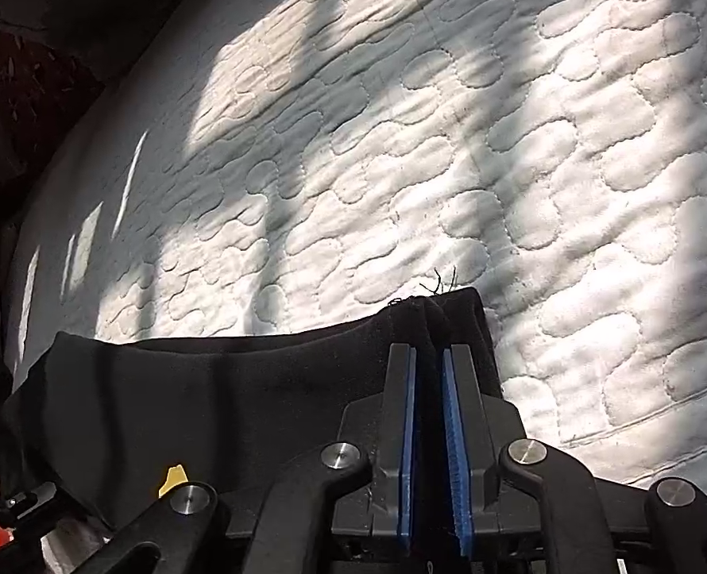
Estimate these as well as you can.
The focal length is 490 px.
### Which one's further back, the bed at pixel x=684, y=162 or the point at x=386, y=502?
the bed at pixel x=684, y=162

### What's the camera's distance to the point at x=408, y=246? A rough figure will do.
16 centimeters

### What's the depth of the point at x=682, y=119 in this frame? A rough figure will do.
11 centimeters

### Can you tell how far the point at x=689, y=543 is from the camera? A rough figure will do.
5 centimeters

